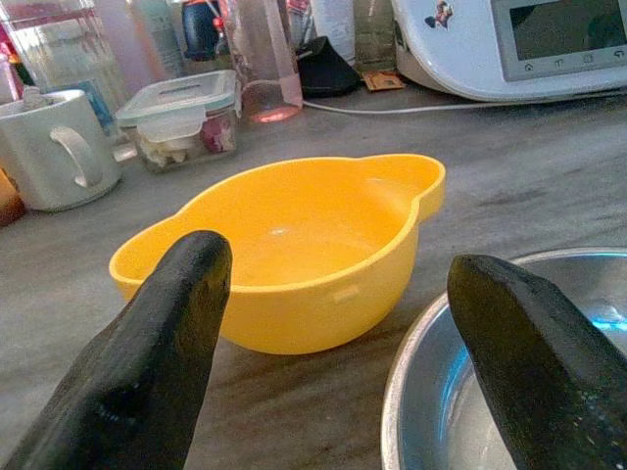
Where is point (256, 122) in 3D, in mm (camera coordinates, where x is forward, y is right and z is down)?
(445, -66, -123)

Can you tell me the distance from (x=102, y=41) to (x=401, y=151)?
0.319 meters

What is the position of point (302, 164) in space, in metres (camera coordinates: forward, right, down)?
(0.212, -0.007, -0.036)

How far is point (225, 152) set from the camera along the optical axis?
379 millimetres

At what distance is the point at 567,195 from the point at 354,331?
0.577ft

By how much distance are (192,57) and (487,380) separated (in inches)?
22.43

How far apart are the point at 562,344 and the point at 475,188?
21.3cm

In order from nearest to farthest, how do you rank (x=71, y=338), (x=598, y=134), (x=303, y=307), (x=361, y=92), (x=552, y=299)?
(x=552, y=299) → (x=303, y=307) → (x=71, y=338) → (x=598, y=134) → (x=361, y=92)

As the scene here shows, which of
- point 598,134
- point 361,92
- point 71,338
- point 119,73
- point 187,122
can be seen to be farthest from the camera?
point 361,92

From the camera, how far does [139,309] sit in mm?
67

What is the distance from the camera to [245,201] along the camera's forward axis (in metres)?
0.209

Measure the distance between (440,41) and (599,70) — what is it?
0.451ft

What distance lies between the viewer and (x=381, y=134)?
14.42 inches

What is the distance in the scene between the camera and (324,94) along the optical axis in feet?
1.597

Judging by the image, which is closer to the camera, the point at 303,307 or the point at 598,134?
the point at 303,307

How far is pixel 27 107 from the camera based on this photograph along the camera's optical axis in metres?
0.333

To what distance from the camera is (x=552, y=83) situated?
34.7 centimetres

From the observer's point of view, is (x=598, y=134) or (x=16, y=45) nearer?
(x=598, y=134)

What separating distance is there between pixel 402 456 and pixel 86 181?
331mm

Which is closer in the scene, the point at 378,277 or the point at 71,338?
the point at 378,277

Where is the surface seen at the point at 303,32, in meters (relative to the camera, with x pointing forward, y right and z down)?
(0.493, -0.015, -0.249)

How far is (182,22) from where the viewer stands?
517 mm

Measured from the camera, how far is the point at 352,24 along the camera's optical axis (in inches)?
20.54
